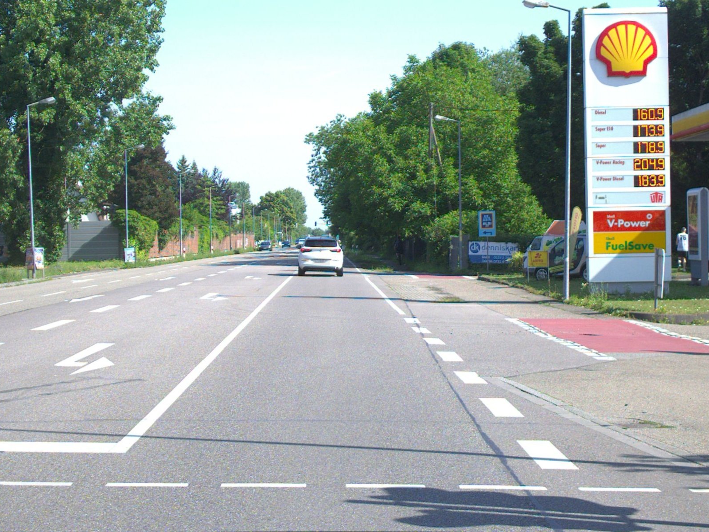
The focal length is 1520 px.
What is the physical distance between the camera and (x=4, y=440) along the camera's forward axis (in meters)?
11.2

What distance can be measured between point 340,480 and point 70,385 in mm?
6337

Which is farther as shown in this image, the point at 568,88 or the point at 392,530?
the point at 568,88

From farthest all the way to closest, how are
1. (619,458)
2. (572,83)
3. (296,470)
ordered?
(572,83)
(619,458)
(296,470)

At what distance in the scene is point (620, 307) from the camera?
104 ft

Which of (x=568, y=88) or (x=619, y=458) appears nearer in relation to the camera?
(x=619, y=458)

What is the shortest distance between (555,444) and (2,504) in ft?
14.8

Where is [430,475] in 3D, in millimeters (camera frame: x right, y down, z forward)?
(492, 1345, 9848)

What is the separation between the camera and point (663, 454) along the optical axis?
11.0 metres

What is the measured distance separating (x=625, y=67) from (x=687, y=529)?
29879mm

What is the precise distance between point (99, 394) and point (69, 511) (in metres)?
6.14

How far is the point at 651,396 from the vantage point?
14807mm

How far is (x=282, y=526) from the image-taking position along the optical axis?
8.02 m

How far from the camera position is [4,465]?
9.99 m

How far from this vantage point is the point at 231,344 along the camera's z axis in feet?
69.3

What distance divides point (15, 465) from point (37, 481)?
23.6 inches

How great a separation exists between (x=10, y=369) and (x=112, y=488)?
824 cm

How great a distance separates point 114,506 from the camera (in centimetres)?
851

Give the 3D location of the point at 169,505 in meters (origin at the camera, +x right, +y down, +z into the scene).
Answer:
(-1.06, 1.37, 8.70)

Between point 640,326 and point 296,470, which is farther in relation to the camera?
point 640,326

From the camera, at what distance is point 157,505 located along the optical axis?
28.0 ft

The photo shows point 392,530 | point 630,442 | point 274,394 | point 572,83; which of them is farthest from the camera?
point 572,83

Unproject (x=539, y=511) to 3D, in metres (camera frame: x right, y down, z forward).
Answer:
(1.03, 1.36, 8.48)
